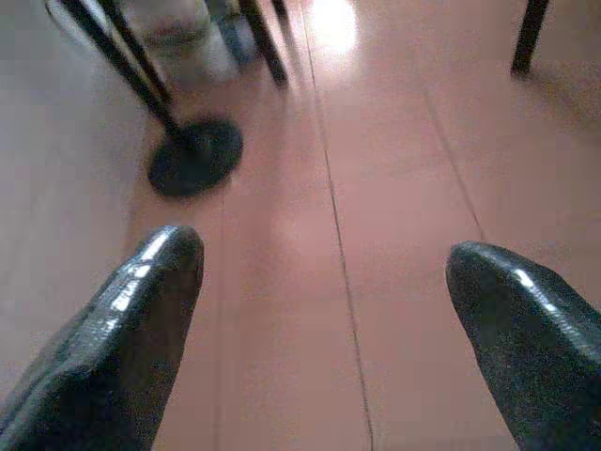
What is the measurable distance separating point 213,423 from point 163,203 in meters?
0.584

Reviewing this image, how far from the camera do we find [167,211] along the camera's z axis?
1.037 m

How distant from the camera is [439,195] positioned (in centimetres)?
83.0

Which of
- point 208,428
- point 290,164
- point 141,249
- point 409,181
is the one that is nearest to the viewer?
point 141,249

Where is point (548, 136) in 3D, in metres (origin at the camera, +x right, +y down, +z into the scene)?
(0.543, -0.196, 0.838)

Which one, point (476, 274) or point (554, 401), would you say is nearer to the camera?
point (554, 401)

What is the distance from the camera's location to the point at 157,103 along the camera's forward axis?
0.928 m

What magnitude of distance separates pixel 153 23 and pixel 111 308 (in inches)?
48.25

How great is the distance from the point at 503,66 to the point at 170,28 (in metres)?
0.911

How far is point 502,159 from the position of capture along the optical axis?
83.8cm

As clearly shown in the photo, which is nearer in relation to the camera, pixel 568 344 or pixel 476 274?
pixel 568 344

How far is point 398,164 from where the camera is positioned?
88.6 centimetres

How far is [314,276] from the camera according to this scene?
0.831m

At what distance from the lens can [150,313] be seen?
68mm

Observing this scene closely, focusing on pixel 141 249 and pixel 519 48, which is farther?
pixel 519 48

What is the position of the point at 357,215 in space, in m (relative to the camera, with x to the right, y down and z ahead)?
(0.121, -0.021, 0.860)

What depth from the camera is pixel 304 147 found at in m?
0.998

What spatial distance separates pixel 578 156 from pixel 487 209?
0.236m

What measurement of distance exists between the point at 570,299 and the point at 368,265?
74.9 cm

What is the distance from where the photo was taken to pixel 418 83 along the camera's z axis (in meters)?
0.984

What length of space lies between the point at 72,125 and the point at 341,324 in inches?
29.34

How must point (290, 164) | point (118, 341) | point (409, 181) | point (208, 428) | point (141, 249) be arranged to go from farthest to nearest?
point (290, 164), point (409, 181), point (208, 428), point (141, 249), point (118, 341)

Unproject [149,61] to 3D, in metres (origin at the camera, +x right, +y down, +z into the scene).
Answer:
(-0.465, -0.494, 1.143)
